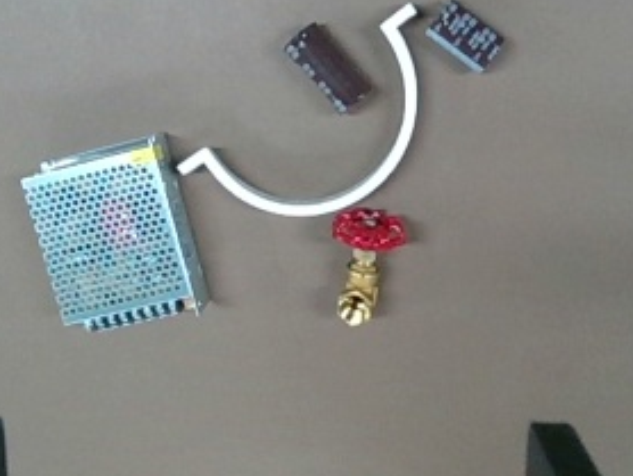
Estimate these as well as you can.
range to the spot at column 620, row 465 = 65.8 centimetres
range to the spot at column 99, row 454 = 69.7 centimetres
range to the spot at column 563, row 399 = 65.1 centimetres
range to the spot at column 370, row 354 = 65.7 centimetres
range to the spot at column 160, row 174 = 60.6 centimetres
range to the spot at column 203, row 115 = 62.9 centimetres
